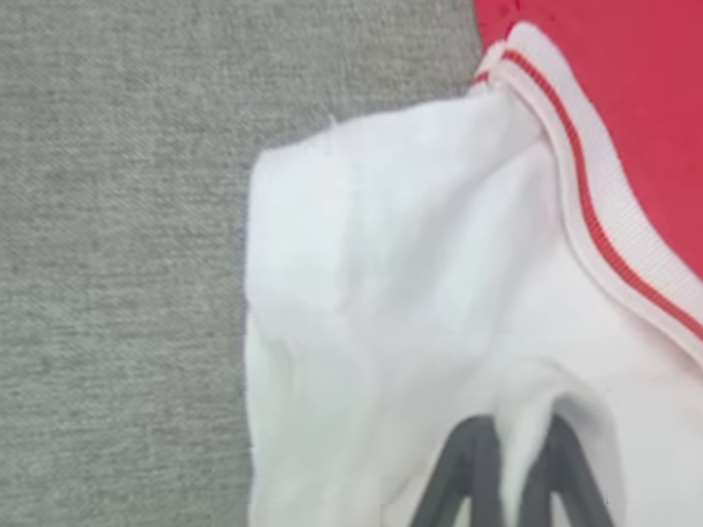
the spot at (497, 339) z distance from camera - 16 cm.
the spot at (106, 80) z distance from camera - 18 cm.
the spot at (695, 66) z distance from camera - 19 cm.
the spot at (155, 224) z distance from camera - 17 cm.
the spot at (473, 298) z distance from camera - 16 cm.
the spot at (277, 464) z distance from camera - 14 cm.
